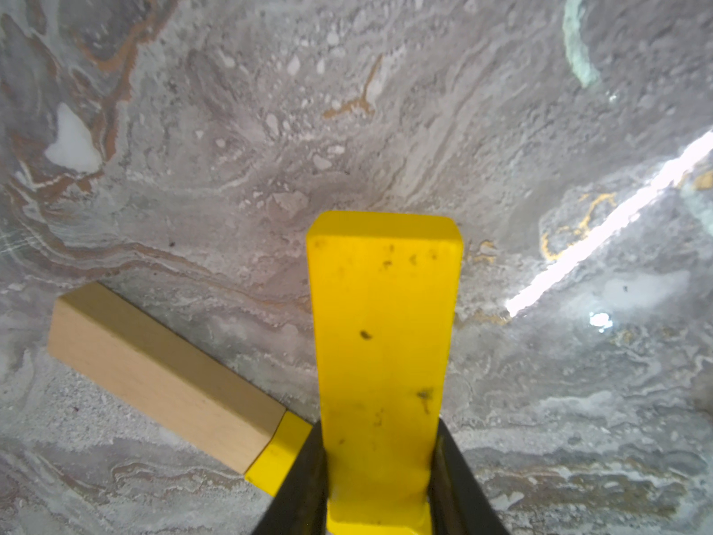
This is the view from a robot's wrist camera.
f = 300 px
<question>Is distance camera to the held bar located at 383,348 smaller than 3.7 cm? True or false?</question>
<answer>false</answer>
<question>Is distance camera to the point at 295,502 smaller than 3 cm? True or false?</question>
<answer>false</answer>
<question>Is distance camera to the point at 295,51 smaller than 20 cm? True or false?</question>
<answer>true</answer>
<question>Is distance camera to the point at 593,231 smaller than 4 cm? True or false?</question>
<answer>false</answer>
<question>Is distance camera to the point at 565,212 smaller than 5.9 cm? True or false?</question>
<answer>false</answer>
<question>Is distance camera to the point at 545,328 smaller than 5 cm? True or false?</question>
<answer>false</answer>
